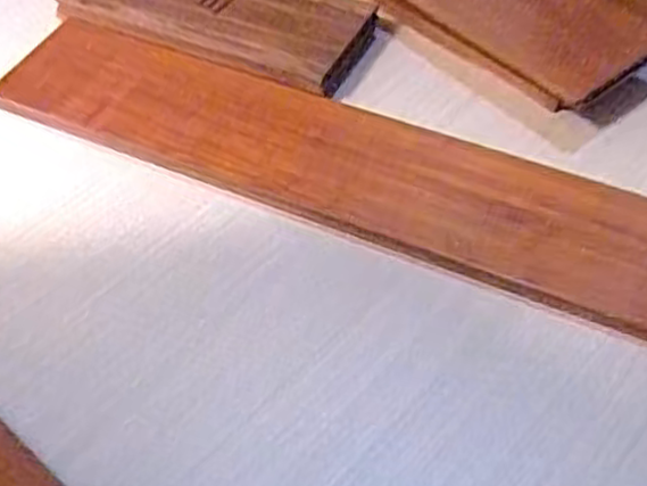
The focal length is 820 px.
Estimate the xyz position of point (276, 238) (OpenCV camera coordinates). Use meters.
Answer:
(-0.038, -0.004, 0.676)

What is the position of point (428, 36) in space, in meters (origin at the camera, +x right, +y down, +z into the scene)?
(0.108, -0.212, 0.854)

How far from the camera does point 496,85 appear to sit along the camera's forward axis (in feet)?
2.66

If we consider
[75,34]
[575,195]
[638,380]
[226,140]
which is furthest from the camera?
[75,34]

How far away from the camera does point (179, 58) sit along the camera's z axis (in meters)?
0.82

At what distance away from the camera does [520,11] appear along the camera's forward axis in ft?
3.22

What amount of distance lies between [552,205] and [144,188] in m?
0.35

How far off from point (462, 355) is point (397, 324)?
5.3cm

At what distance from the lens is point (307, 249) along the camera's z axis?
66.8cm

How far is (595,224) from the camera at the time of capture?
0.66 metres

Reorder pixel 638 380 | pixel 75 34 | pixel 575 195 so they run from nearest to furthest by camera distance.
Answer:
1. pixel 638 380
2. pixel 575 195
3. pixel 75 34

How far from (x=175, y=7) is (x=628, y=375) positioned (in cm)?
57.1

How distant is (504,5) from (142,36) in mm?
450

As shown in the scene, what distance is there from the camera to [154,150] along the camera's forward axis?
75.4cm

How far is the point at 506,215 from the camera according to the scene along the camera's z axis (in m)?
0.68

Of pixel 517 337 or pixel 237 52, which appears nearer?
pixel 517 337

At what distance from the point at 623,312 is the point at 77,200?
46.8 centimetres

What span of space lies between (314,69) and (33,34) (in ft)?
1.92

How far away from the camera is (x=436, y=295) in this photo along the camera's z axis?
2.083ft

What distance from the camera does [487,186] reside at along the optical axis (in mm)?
693

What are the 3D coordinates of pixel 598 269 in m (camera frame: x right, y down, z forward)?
(0.213, 0.020, 0.635)
